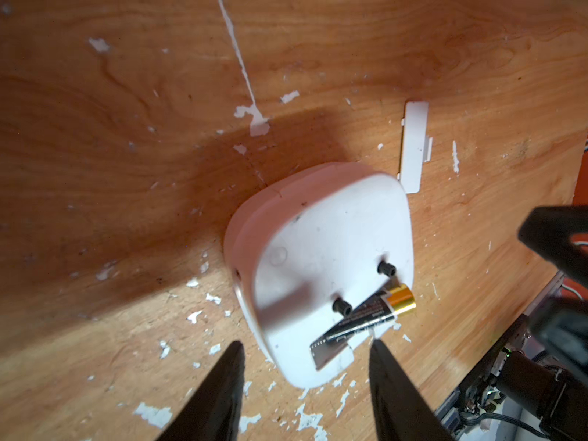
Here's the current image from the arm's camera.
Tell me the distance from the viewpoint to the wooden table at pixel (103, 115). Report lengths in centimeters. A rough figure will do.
Somewhere near 9 cm.
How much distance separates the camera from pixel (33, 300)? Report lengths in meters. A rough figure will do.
0.09 m or so.
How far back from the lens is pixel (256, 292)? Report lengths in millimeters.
Depth: 88 mm.
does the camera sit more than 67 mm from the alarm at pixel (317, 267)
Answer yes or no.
yes
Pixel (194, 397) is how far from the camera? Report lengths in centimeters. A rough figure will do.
7 cm.
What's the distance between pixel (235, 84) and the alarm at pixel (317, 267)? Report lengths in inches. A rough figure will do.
They're about 3 in apart.
